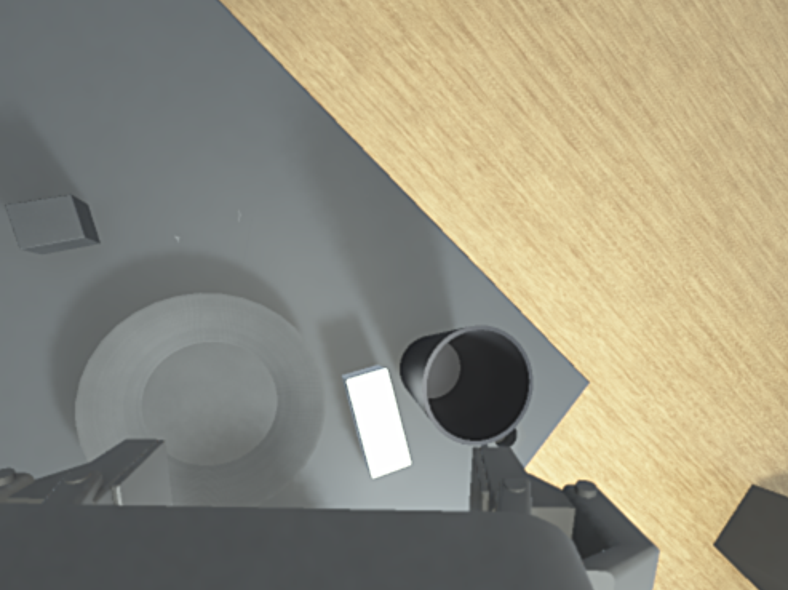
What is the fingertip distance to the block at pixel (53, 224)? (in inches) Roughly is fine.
around 13 in
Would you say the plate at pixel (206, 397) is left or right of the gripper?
left
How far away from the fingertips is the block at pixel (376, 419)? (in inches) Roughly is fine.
around 11 in
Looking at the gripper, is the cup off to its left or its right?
right
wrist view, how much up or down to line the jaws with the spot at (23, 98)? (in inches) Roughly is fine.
up 5 in
